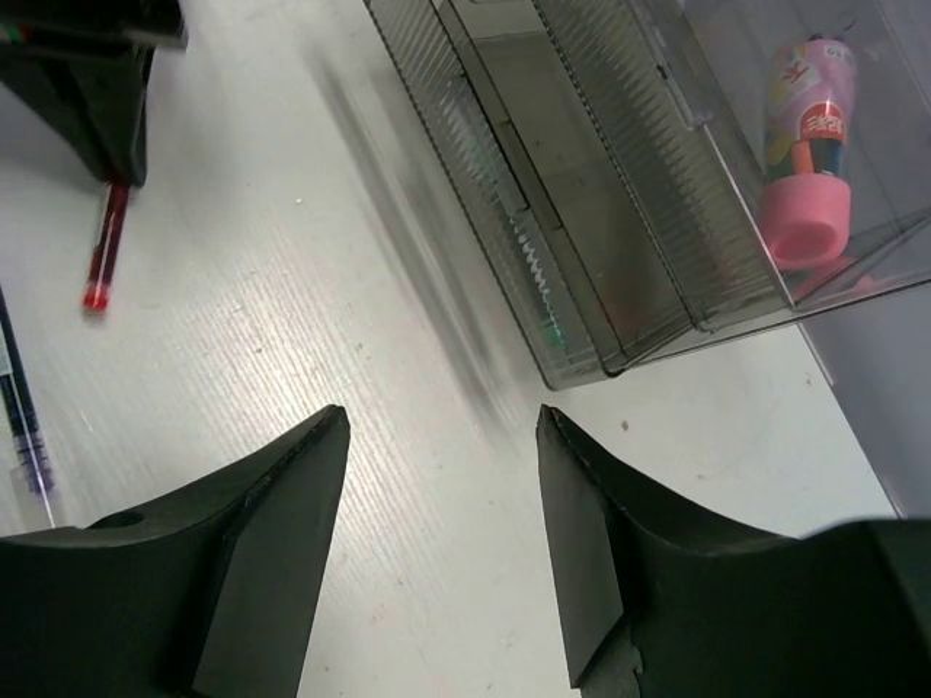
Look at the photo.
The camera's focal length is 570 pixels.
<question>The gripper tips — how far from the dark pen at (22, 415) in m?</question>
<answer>~0.209 m</answer>
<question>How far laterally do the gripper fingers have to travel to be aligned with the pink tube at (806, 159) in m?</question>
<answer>0.180 m to the right</answer>
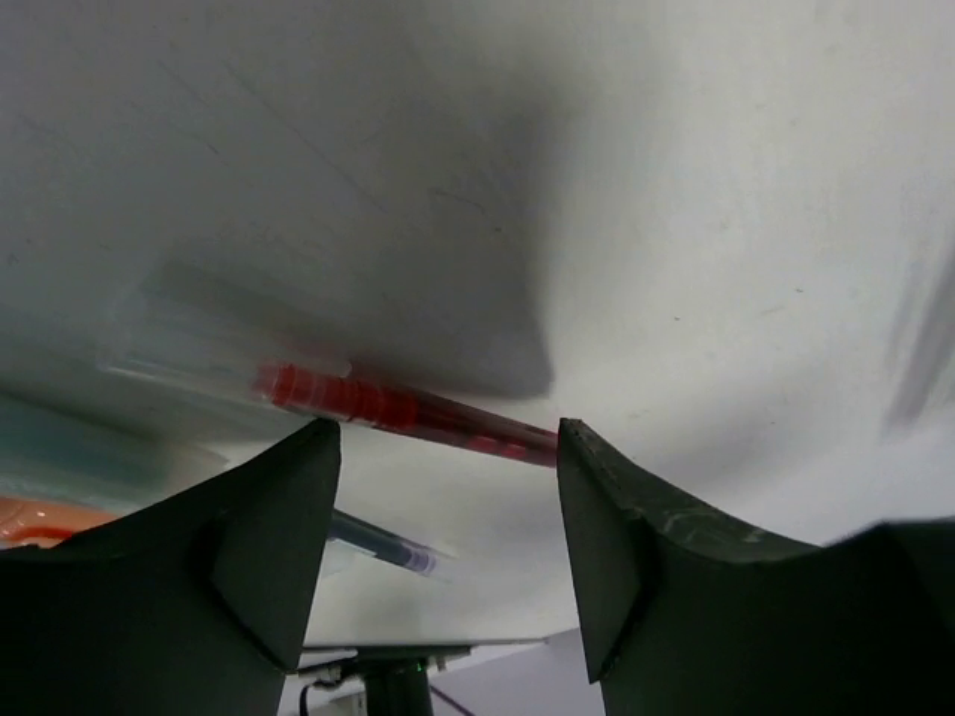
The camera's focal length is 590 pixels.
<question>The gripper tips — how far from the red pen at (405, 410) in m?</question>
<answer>~0.015 m</answer>
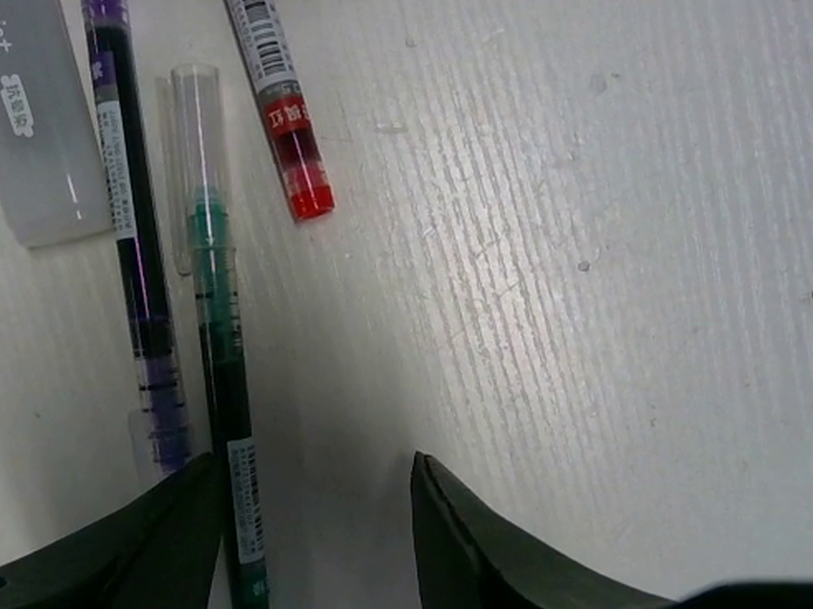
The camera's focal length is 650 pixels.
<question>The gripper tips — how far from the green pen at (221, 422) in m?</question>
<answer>~0.025 m</answer>
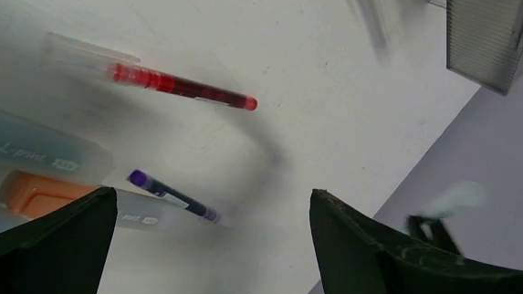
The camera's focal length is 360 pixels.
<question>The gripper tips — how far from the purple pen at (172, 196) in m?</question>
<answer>~0.109 m</answer>
